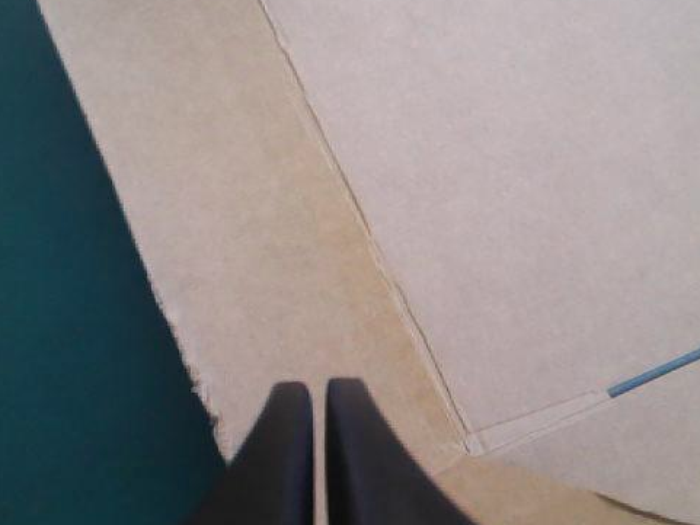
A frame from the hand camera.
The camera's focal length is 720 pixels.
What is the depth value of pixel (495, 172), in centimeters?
Approximately 30.4 cm.
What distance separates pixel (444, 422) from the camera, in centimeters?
Approximately 28.6 cm.
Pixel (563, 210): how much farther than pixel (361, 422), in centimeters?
Approximately 20.1 cm.
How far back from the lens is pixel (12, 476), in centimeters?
Approximately 28.5 cm.
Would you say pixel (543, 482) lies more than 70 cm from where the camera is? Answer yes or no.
No.
